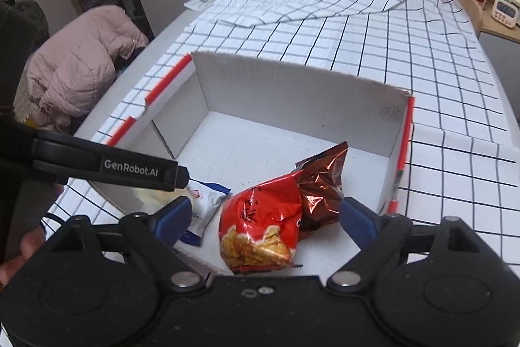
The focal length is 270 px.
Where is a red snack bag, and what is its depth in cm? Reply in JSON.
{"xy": [259, 220], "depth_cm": 21.2}
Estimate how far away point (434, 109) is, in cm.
36.4
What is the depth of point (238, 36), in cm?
55.2
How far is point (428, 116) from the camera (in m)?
0.357
